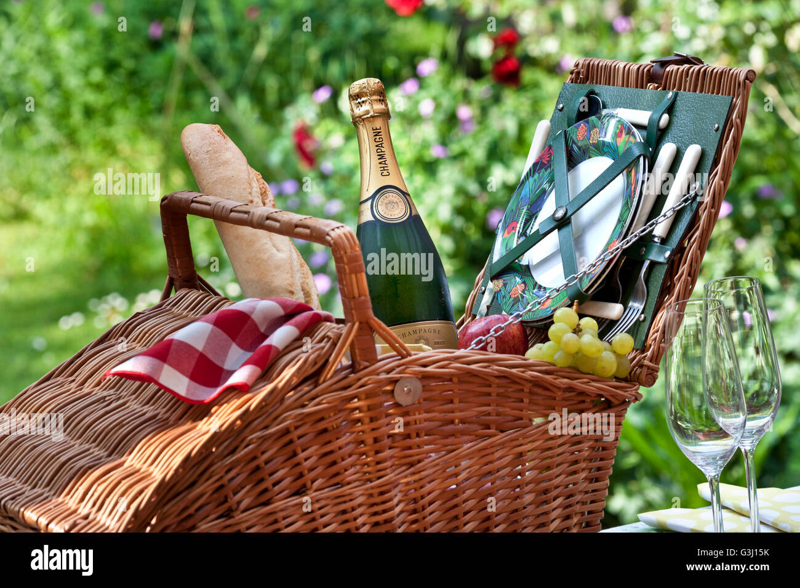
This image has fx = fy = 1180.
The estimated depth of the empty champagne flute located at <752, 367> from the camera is 854 mm.
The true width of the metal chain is 7 mm.
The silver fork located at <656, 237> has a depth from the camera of 1005 mm.
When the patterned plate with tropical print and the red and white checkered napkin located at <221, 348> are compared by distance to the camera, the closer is the red and white checkered napkin.
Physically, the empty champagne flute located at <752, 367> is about 186 mm in length.
